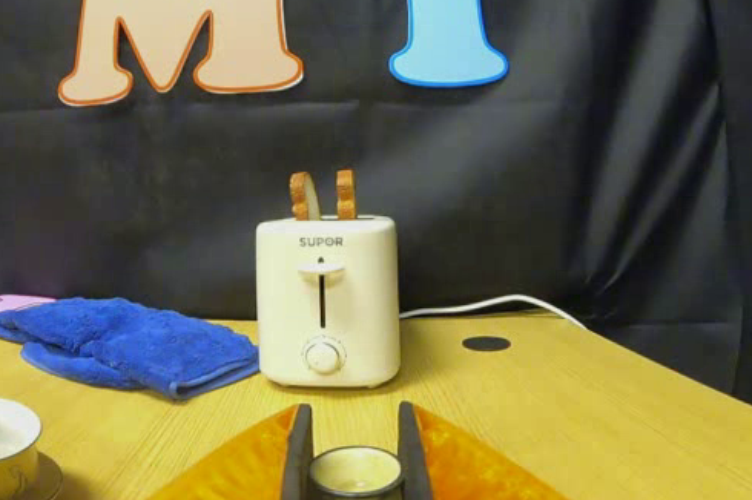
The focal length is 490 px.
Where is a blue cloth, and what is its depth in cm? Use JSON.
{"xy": [109, 342], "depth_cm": 46.0}
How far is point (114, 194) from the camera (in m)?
0.712
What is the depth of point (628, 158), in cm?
63.7
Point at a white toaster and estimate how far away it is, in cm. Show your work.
Pixel: (329, 258)
Endpoints: (256, 304), (397, 300)
Apparent size = sqrt((397 - 256)^2 + (304 - 300)^2) = 141 px
Real size: about 13.2 cm
Depth = focal length * real size / apparent size = 490 * 13.2 / 141 = 45.9 cm
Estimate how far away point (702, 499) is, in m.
0.184
